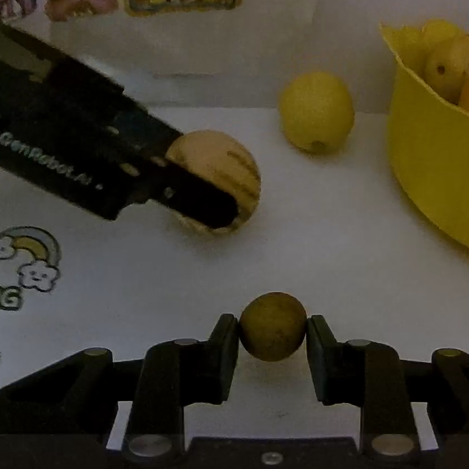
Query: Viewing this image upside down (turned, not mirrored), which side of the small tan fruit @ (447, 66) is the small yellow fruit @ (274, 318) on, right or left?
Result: right
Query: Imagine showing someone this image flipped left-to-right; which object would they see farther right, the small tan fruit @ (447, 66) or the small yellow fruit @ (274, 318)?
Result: the small yellow fruit
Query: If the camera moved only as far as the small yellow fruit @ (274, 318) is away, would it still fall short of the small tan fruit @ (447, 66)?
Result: yes
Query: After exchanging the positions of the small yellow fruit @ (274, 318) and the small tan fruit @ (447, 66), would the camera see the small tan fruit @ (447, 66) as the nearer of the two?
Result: yes
